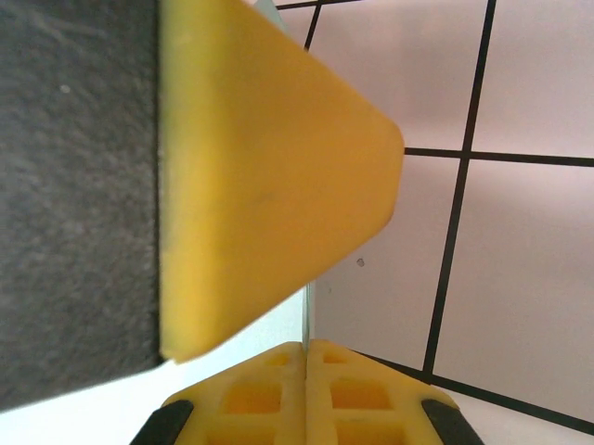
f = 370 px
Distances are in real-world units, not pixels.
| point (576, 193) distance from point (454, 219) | 47 millimeters. |
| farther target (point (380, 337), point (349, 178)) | Point (380, 337). |
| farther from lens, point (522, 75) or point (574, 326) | Point (522, 75). |
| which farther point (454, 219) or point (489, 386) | Point (454, 219). |
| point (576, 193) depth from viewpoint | 147 millimeters. |
